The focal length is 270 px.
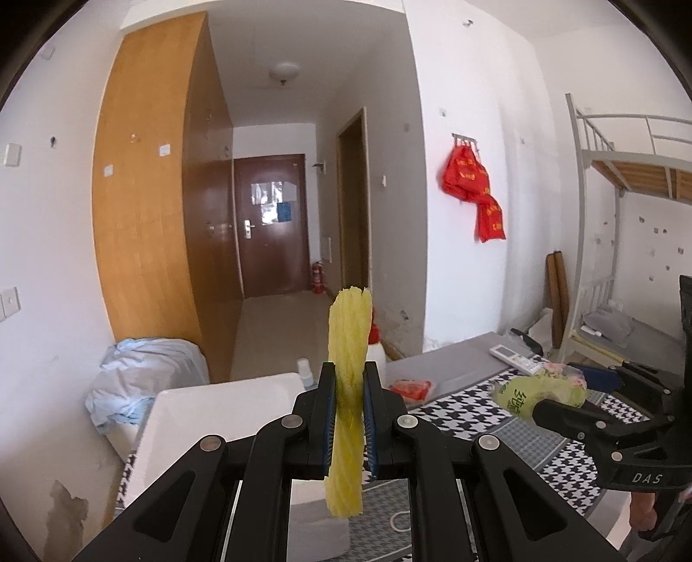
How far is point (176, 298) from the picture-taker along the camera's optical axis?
1.169 meters

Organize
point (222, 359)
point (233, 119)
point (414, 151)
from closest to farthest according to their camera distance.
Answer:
point (414, 151), point (222, 359), point (233, 119)

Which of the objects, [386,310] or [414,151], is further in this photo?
[386,310]

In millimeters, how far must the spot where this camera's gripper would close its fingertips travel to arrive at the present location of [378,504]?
269

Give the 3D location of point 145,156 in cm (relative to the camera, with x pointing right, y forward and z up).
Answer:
(-101.8, 89.9, 72.6)

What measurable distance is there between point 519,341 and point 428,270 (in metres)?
0.892

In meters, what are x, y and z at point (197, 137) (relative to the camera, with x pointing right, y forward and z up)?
(-0.922, 1.202, 0.998)

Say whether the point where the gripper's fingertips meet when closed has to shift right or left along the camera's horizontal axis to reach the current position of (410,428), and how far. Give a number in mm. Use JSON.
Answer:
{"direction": "right", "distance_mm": 20}

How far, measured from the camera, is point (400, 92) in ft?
4.274

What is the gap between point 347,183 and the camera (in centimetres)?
263.4

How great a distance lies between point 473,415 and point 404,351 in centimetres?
146.1

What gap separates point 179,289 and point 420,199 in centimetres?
139.7

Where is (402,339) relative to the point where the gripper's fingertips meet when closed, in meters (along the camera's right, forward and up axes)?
(0.383, 1.731, -0.241)

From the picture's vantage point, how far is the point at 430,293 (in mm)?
1512

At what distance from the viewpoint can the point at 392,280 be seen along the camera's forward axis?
1.902 metres

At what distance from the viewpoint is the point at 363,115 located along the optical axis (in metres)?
1.833

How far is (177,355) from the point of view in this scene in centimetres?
109.0

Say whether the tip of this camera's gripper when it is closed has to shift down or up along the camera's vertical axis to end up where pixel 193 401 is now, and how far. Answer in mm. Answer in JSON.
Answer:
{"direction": "down", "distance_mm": 81}

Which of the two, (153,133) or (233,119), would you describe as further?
(233,119)

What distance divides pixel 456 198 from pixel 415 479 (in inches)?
62.97

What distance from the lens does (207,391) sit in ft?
0.859

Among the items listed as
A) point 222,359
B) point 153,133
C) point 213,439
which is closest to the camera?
point 213,439

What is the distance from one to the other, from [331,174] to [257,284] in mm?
1874

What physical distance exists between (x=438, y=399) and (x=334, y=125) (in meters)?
3.061

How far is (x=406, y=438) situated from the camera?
0.073 m

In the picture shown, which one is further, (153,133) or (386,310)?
(386,310)

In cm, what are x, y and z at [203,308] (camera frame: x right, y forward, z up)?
(-84.3, 139.6, -4.4)
